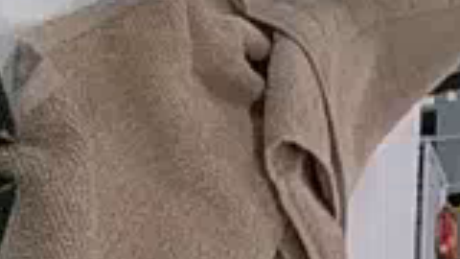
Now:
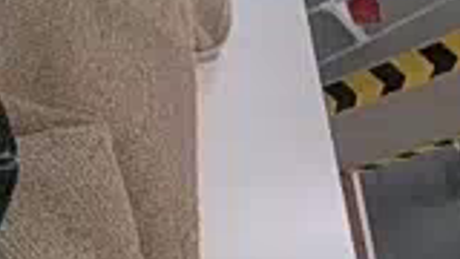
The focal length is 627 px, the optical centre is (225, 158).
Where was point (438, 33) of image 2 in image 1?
out of view
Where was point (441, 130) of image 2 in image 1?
out of view
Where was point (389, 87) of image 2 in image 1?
out of view
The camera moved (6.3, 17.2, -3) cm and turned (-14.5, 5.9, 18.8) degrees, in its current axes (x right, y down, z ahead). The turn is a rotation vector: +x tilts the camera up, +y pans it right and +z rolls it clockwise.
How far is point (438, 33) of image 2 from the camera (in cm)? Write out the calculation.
Same point in image 1: out of view, so can't triangulate
Depth ≈ 219.8 cm
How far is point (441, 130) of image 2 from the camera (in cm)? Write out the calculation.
Same point in image 1: out of view, so can't triangulate
Depth ≈ 271.1 cm
